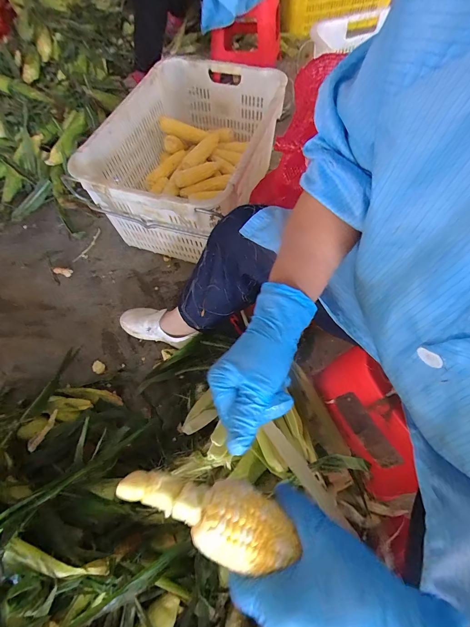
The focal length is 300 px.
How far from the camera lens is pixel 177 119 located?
1.020 metres

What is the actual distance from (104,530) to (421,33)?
769 millimetres

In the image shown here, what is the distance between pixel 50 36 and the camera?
4.008 feet

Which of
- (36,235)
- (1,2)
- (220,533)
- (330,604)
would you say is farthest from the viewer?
(1,2)

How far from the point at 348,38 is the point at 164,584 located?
1.627m

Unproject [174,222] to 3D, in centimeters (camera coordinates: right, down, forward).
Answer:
(-15.5, -23.1, 76.8)

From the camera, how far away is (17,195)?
1.079 meters

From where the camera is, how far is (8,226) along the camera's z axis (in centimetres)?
104.7

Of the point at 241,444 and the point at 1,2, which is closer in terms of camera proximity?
the point at 241,444

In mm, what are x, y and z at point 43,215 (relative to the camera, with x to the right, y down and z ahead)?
(-658, -336, 1035)

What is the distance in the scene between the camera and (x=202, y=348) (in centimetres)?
77.2

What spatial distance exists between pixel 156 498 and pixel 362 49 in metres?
0.419

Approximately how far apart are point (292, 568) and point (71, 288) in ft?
3.116

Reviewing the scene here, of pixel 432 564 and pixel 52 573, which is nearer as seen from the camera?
pixel 432 564

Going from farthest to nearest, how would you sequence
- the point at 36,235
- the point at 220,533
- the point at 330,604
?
the point at 36,235 > the point at 220,533 > the point at 330,604

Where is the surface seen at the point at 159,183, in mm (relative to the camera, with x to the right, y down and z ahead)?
(-250, -429, 997)

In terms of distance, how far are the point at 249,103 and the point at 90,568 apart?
1230 mm

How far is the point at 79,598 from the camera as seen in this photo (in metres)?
0.519

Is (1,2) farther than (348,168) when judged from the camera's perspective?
Yes

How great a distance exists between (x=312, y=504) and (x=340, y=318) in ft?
0.797

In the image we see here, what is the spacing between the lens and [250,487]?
0.238 meters

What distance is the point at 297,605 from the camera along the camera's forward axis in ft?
0.614

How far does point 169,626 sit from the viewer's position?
52.0cm
